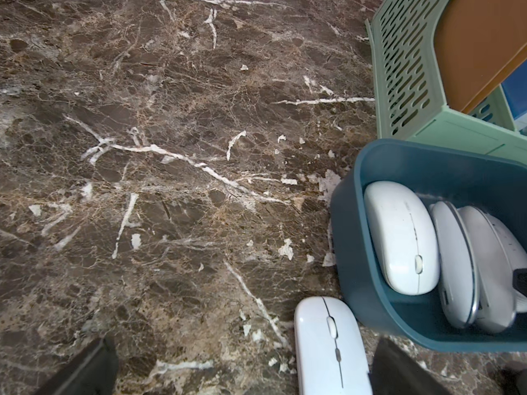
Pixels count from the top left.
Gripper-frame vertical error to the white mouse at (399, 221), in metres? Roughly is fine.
0.05 down
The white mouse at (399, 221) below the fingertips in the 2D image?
no
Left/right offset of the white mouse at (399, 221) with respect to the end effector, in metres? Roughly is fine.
0.15 to the right
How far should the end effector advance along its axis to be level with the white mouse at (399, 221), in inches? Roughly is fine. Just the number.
6
